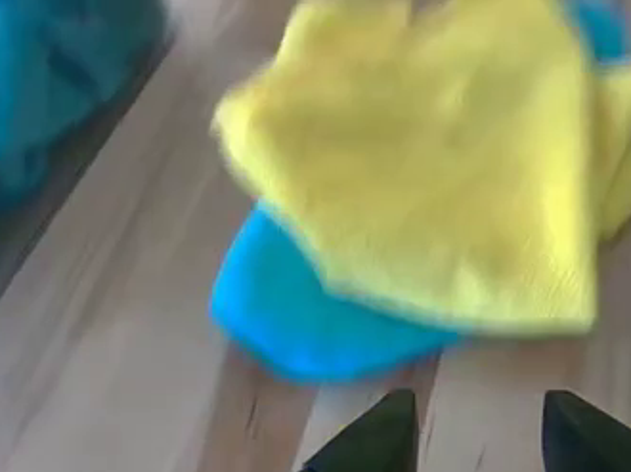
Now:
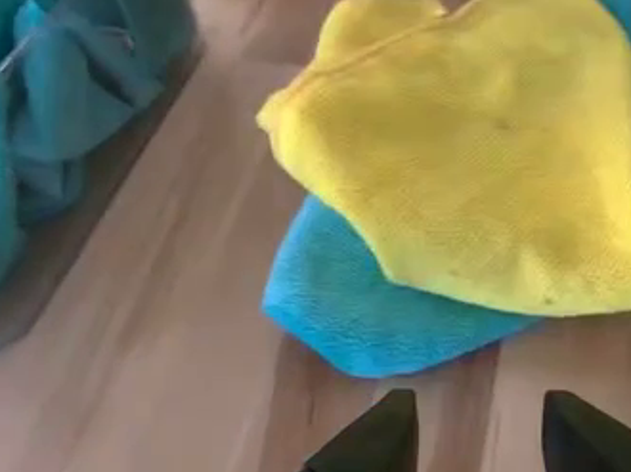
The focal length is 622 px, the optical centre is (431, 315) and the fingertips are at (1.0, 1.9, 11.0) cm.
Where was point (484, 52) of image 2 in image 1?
[440, 64]
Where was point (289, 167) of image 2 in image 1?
[238, 171]
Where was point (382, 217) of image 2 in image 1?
[327, 224]
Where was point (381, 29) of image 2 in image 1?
[341, 36]
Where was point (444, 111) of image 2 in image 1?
[395, 121]
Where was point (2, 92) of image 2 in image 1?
out of view
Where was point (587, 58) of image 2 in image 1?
[541, 73]
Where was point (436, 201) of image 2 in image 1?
[381, 211]
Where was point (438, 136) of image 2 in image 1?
[387, 146]
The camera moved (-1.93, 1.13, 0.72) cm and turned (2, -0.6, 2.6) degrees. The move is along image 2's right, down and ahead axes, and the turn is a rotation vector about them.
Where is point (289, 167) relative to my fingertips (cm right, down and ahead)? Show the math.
Match in image 1: (238, 171)
Lens distortion: small
Corrected for the turn = (238, 171) rotated by (-2, 0.6, -2.6) degrees = (241, 203)
Parallax in x = 241 − 289 = -48 px
Pixels from centre = 241 − 431 = -190 px
Depth = (focal length × move right − pixels from centre × move ahead) / parallax = (622 × (-1.93) − (-190) × 0.72) / (-48) = (-1200.46 − (-136.8)) / (-48) = -1063.66 / (-48) = 22.2 cm
Right of the camera = (x − centre x) × depth / focal length = (289 − 431) × 22.2 / 622 = -5.1 cm
Down from the camera = (y − centre y) × depth / focal length = (167 − 315) × 22.2 / 622 = -5.3 cm
From the fingertips = (right, down, depth) − fingertips = (-5.1, -5.3, 22.2) − (1.0, 1.9, 11.0) = (-6.1, -7.2, 11.2) cm
If I closed now, would that point be between the fingertips? no
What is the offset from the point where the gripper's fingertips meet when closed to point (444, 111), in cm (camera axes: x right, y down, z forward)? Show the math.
Match in image 1: (395, 121)
Lens distortion: small
Corrected for the turn = (395, 121) rotated by (-2, 0.6, -2.6) degrees = (394, 146)
Parallax in x = 394 − 444 = -50 px
Pixels from centre = 394 − 431 = -37 px
Depth = (focal length × move right − pixels from centre × move ahead) / parallax = (622 × (-1.93) − (-37) × 0.72) / (-50) = (-1200.46 − (-26.64)) / (-50) = -1173.82 / (-50) = 23.5 cm
Right of the camera = (x − centre x) × depth / focal length = (444 − 431) × 23.5 / 622 = 0.5 cm
Down from the camera = (y − centre y) × depth / focal length = (111 − 315) × 23.5 / 622 = -7.7 cm
From the fingertips = (right, down, depth) − fingertips = (0.5, -7.7, 23.5) − (1.0, 1.9, 11.0) = (-0.5, -9.6, 12.5) cm
If I closed now, would that point be between the fingertips? no
